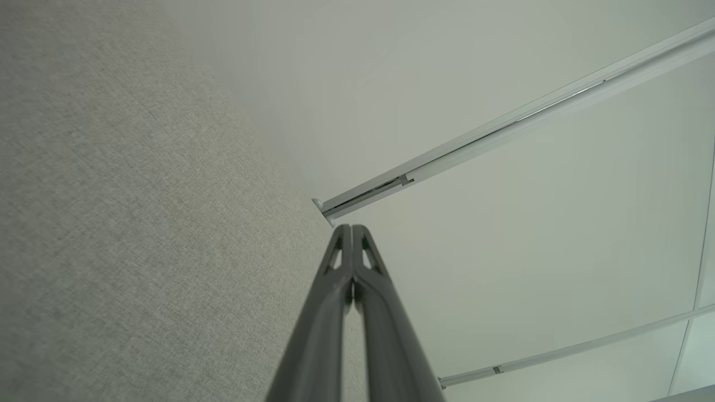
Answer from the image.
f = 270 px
At what distance from the camera does the rail at (503, 129) appear in cm? Answer in JSON. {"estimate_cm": 67.5}
At what distance from the camera does pixel (628, 259) appear in cm? Answer in JSON. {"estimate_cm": 87.1}
At what distance from the camera does pixel (572, 30) appear in cm? Answer in JSON. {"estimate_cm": 55.4}
At what distance from the camera does pixel (485, 323) appear in cm? Answer in JSON. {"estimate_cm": 104.5}
At what distance from the camera does pixel (338, 113) appear in cm? Answer in JSON. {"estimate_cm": 65.2}
At what distance from the camera does pixel (184, 232) appear in cm? Answer in JSON. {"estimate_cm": 18.8}
For this image, determine the depth of pixel (61, 145). (in cm) Answer in JSON. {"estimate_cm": 14.1}
